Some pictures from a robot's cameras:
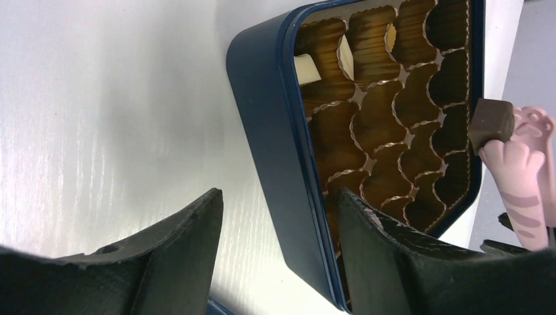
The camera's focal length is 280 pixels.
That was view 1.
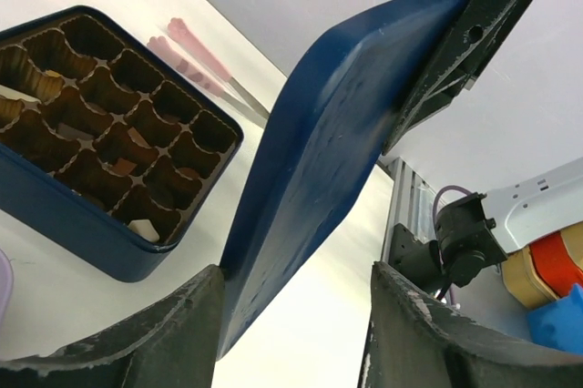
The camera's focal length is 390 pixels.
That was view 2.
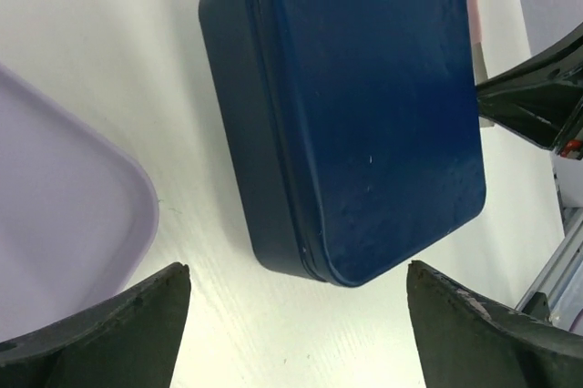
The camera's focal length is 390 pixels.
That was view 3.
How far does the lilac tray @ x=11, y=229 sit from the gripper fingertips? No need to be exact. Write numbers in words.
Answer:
five inches
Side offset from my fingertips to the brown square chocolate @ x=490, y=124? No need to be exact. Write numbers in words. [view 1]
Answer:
right by five inches
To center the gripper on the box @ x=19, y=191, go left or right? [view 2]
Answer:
left
